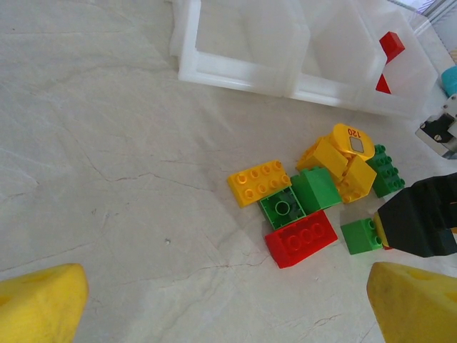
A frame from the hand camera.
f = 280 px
How much jaw opening does the yellow two-by-four brick at 260,181 require (m)? Digits only.
0.031
Would you say the small green brick at 360,237 is wider than 0.07 m? (Y/N)
N.
Depth of the small green brick at 360,237 from the viewer (m)? Digits only.
0.283
